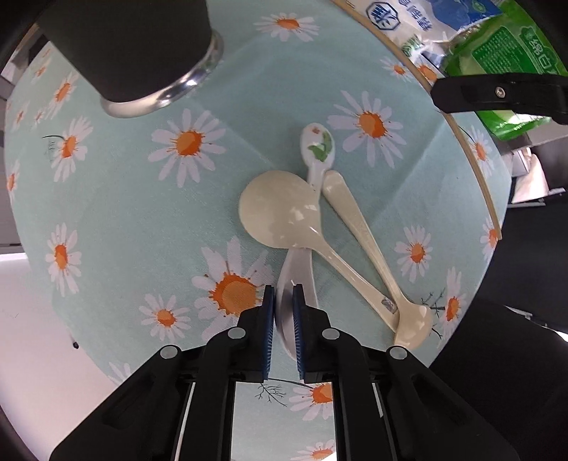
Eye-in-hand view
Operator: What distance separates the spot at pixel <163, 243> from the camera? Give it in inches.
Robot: 4.9 in
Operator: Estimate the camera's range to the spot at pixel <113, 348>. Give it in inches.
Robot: 4.6 in
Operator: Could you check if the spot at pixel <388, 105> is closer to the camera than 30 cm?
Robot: yes
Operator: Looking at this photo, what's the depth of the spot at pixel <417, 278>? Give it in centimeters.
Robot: 14.7 cm
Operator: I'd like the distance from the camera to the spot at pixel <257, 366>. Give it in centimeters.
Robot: 6.5 cm
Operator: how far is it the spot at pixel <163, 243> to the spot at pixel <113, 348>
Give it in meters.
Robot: 0.104 m
